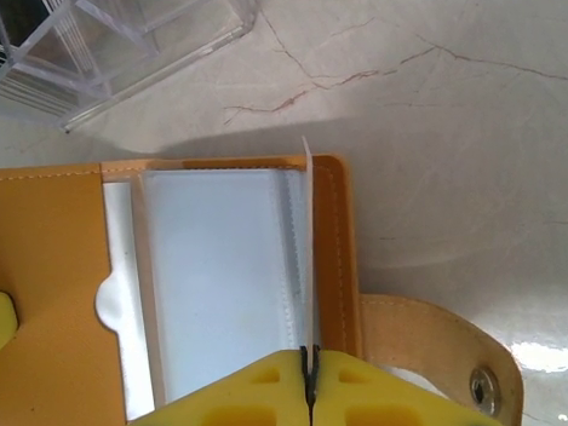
Operator: Is the point at <531, 200> at less than 8 inches from the camera?
Robot: Yes.
Operator: How far does the point at <406, 78> sit from the point at <57, 241> in inches? Tell me briefly.
Robot: About 5.1 inches.
Operator: Could you estimate how far the point at <144, 138> is from the camera in inches? Tell me briefly.
Robot: It's roughly 6.8 inches from the lens.
Operator: How much distance separates the camera from the point at <241, 281> in inches? Tell me briefly.
Robot: I'd estimate 5.6 inches.
Operator: Which would the camera see as farther away: the point at <406, 78> or the point at <27, 196>? Tell me briefly.
Robot: The point at <27, 196> lies farther out.
Operator: For the log: distance between the point at <241, 281> and the point at <144, 138> in inches? Tell me briefly.
Robot: The distance is about 2.7 inches.
Operator: distance from camera to the point at <139, 56> in inches? Tell me briefly.
Robot: Depth: 5.8 inches.
